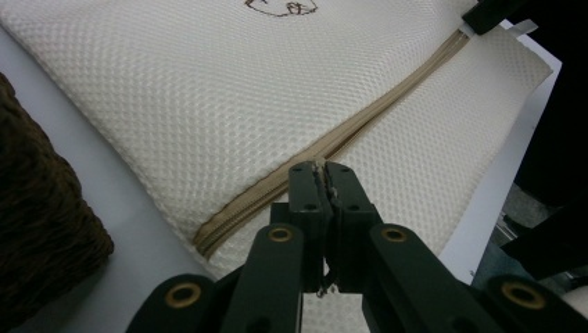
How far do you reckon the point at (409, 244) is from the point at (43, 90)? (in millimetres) roughly 170 millimetres
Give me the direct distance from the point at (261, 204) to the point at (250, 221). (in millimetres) roughly 9 millimetres
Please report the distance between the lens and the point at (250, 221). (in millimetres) roughly 122 millimetres
